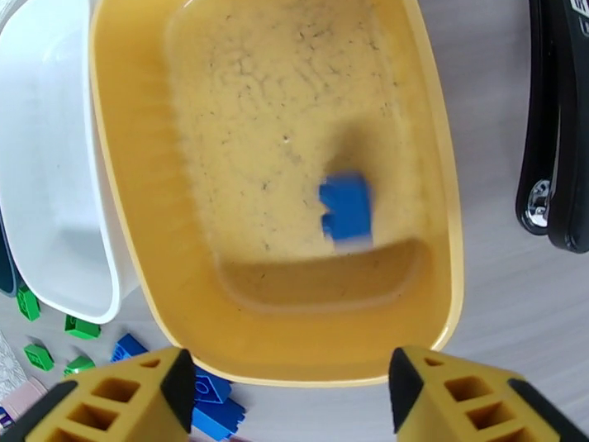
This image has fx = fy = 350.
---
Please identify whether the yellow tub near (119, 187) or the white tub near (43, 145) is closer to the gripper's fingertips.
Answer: The yellow tub.
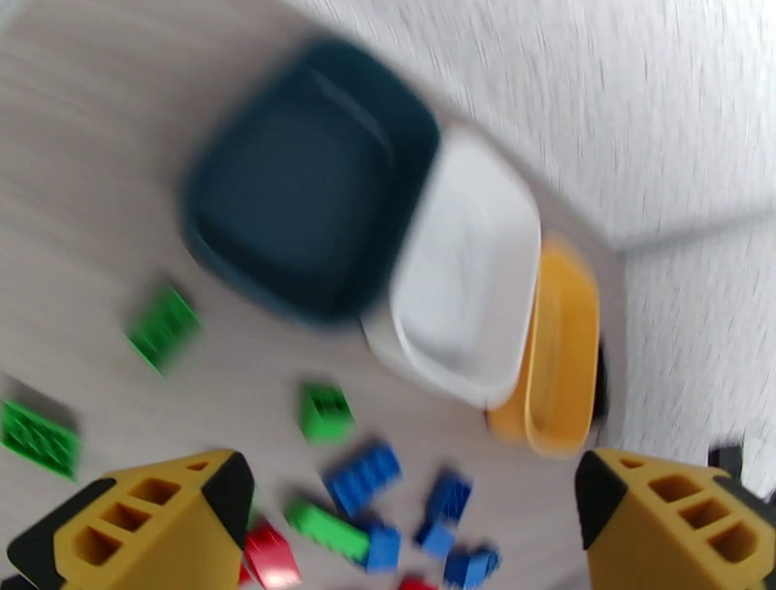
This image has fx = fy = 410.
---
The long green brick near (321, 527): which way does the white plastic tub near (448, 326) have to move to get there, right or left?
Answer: Left.
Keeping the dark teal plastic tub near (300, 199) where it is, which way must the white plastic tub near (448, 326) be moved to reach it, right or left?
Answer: Left.
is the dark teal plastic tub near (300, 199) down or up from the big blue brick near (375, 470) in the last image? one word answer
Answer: Up.
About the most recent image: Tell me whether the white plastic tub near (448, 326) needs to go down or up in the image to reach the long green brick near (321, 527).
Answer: Down.
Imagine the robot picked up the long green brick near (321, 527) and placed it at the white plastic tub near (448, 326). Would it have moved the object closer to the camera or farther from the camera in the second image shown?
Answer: Farther.
